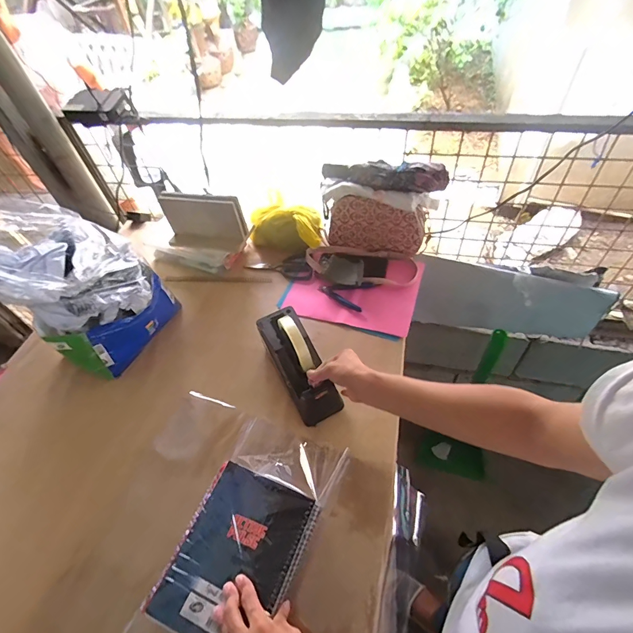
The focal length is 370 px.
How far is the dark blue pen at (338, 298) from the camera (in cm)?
80.3
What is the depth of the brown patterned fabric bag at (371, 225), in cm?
87.0
